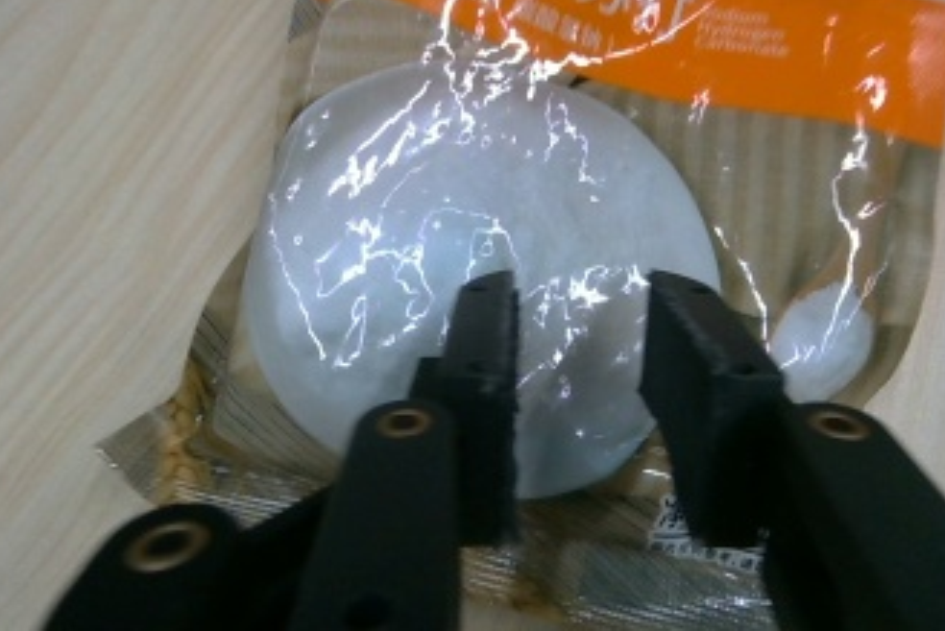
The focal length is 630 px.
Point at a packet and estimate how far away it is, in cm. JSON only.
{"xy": [661, 102], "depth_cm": 14.4}
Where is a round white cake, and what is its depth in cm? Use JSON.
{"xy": [462, 174], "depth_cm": 11.1}
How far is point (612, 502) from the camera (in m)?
0.094
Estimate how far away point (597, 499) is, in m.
0.094
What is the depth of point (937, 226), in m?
0.155
